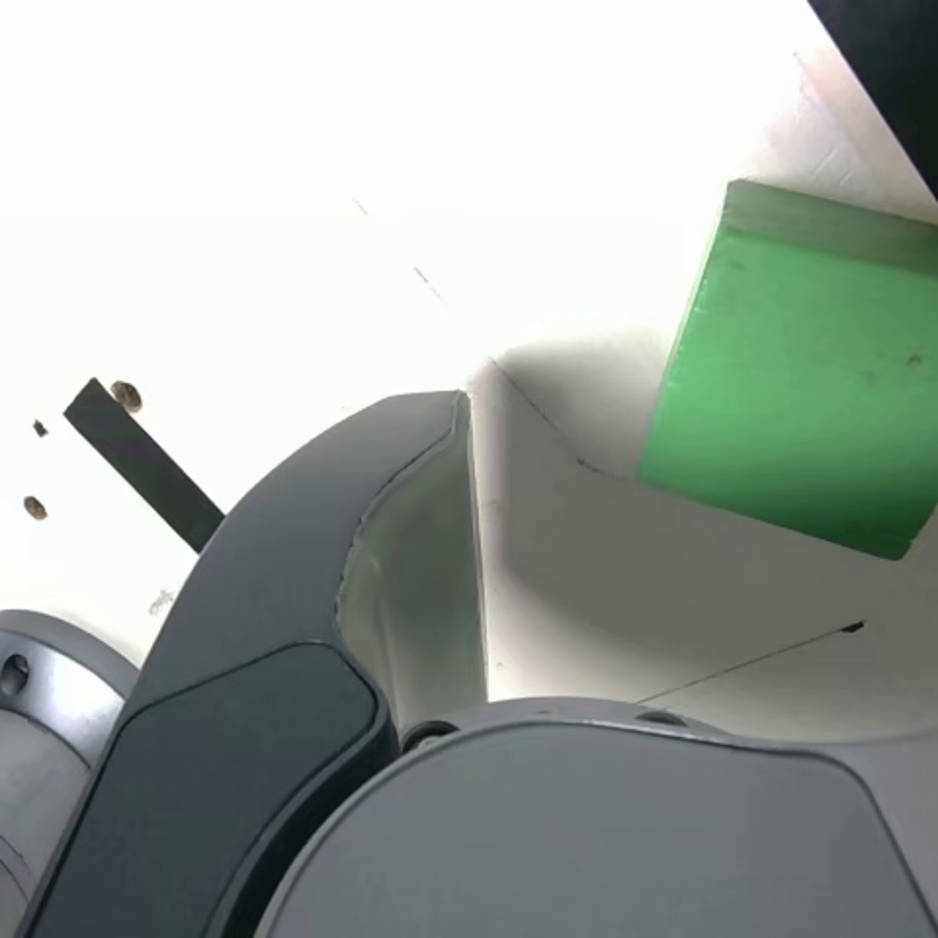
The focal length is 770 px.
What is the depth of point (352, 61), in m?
0.14
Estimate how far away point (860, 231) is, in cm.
10.8
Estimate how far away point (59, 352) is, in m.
0.20
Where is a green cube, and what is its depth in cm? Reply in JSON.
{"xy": [860, 372], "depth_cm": 9.9}
